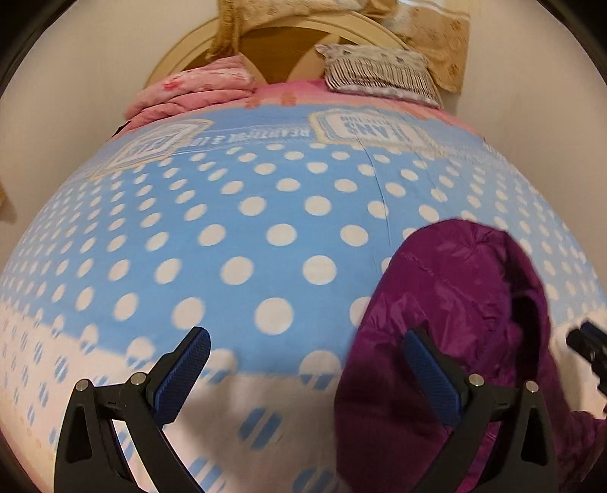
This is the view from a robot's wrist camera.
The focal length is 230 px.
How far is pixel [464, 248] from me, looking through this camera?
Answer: approx. 16.1 cm
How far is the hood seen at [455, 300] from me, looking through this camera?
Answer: approx. 13.5 cm
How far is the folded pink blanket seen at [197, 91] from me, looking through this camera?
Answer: approx. 65.1 cm
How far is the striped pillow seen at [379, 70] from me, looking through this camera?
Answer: approx. 75.4 cm
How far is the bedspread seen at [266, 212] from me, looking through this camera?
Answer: approx. 25.4 cm
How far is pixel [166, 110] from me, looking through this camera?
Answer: approx. 63.5 cm
